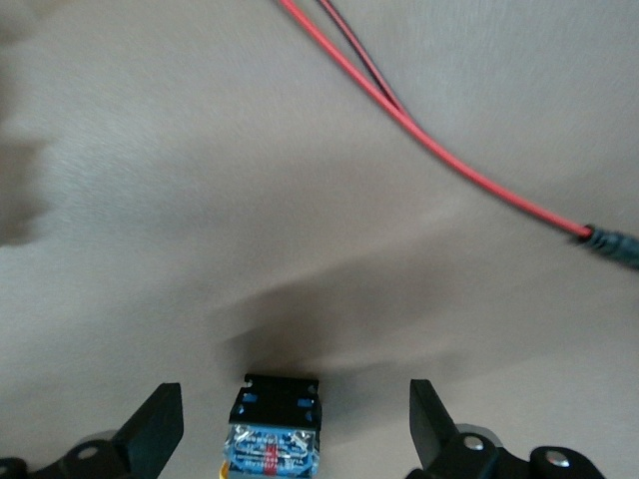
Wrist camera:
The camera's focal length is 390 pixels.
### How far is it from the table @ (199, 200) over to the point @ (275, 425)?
8.8cm

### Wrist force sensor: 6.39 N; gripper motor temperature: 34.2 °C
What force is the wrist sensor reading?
The wrist force sensor reads 6.39 N.

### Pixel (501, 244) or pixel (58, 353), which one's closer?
pixel (501, 244)

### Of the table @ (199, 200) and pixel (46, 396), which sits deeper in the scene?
pixel (46, 396)

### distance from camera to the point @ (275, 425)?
14.3cm

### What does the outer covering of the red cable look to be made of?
Plastic or rubber

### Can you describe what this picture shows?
A plain greyish surface is seen from above, with a red cable running across the upper right, two black gripper fingers at the bottom, and a small black and blue object between them.

